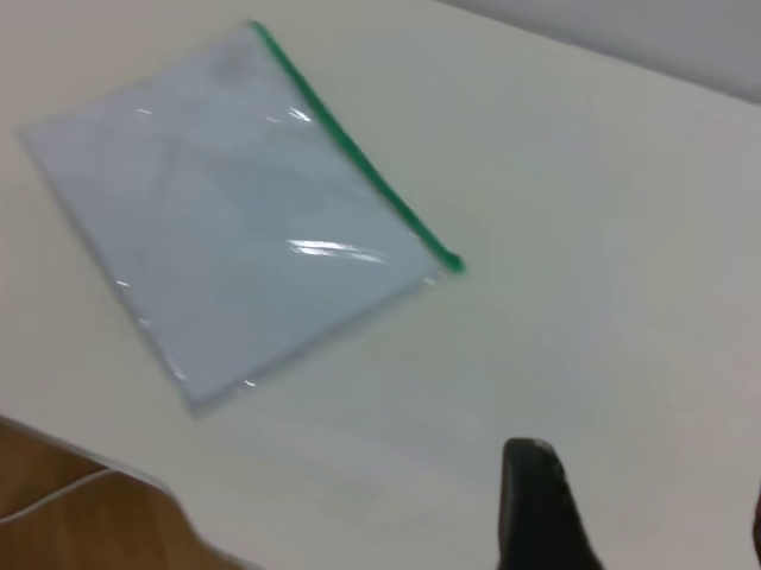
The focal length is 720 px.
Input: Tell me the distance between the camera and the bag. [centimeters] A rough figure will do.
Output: 55cm.
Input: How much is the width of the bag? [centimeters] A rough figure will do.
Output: 22cm.
